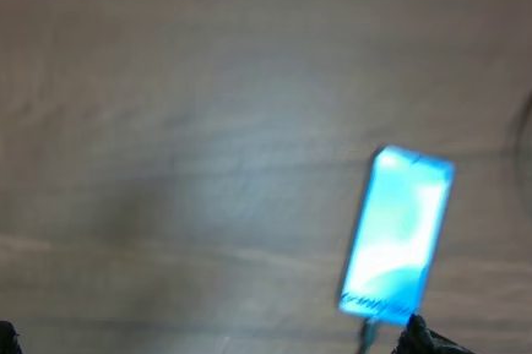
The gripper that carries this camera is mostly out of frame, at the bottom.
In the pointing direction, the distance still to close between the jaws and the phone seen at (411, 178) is 27.7 cm.
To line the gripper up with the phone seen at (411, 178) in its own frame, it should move 18.5 cm right and 6.9 cm down.
